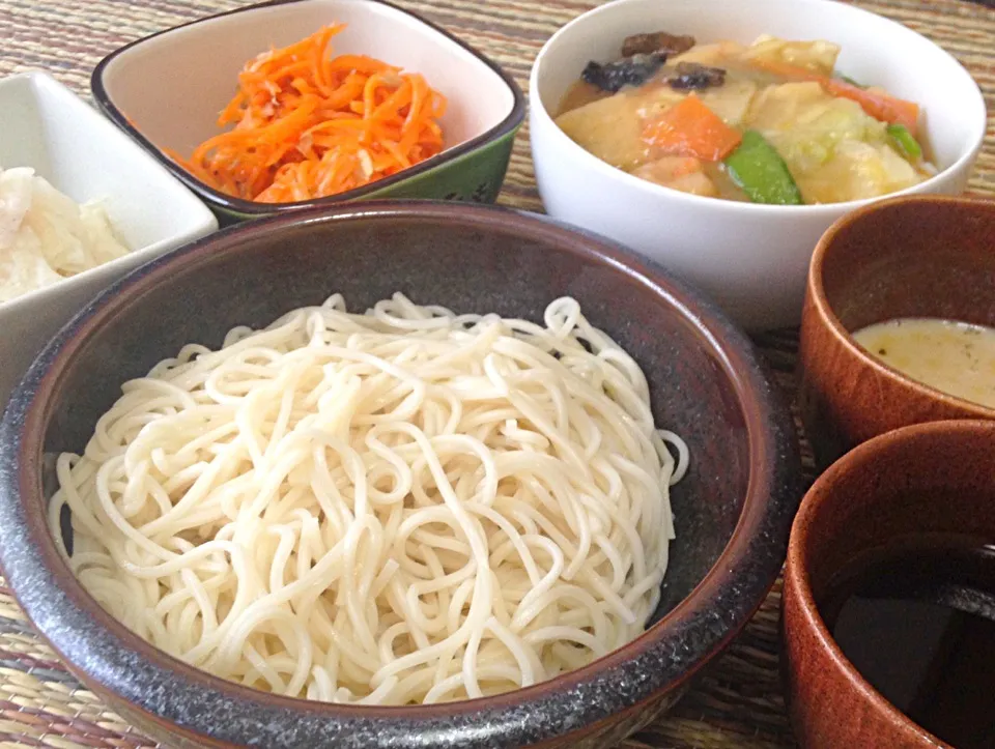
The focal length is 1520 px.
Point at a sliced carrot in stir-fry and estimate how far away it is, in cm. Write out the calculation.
Location: (317, 124)
Edges: (172, 155), (444, 97)
Span in the image = √((444 − 172)² + (155 − 97)²) = 278 px
Physical span ≈ 9.5 cm
Depth = focal length × physical span ÷ span in the image = 1520 × 9.5 ÷ 278 = 51.9 cm
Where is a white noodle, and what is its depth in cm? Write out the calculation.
Location: (381, 501)
Edges: (50, 517), (666, 491)
Span in the image = √((666 − 50)² + (517 − 491)²) = 617 px
Physical span ≈ 16.4 cm
Depth = focal length × physical span ÷ span in the image = 1520 × 16.4 ÷ 617 = 40.4 cm
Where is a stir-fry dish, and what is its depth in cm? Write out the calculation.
Location: (746, 122)
Edges: (566, 94), (920, 147)
Span in the image = √((920 − 566)² + (147 − 94)²) = 358 px
Physical span ≈ 11.4 cm
Depth = focal length × physical span ÷ span in the image = 1520 × 11.4 ÷ 358 = 48.4 cm
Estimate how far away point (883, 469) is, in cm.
36.8
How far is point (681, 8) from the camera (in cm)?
53.0
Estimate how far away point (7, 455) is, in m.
0.37
